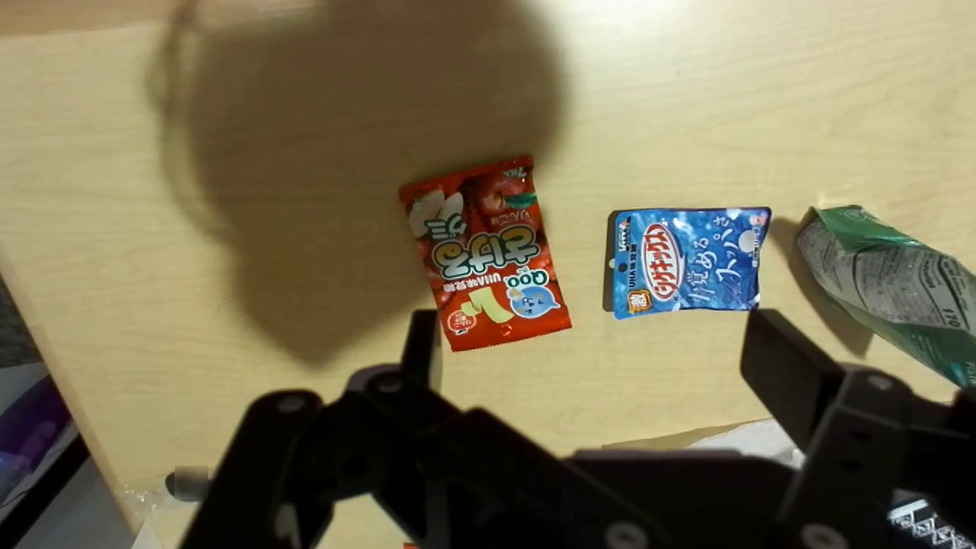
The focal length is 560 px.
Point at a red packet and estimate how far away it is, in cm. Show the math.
Location: (485, 254)
Edge pixels: (463, 170), (505, 343)
Size in pixels = √((505 − 463)² + (343 − 170)²) = 178 px
Physical size ≈ 14.4 cm
Distance from the camera = focal length × physical size ÷ size in pixels = 560 × 14.4 ÷ 178 = 45.3 cm
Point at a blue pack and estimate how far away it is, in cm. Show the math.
Location: (691, 261)
Edge pixels: (606, 264), (759, 262)
Size in pixels = √((759 − 606)² + (264 − 262)²) = 153 px
Physical size ≈ 11.8 cm
Distance from the camera = focal length × physical size ÷ size in pixels = 560 × 11.8 ÷ 153 = 43.2 cm
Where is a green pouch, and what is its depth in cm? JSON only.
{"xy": [900, 285], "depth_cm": 33.4}
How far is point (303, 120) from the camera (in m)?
0.395
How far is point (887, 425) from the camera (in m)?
0.096
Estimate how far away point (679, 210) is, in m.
0.420
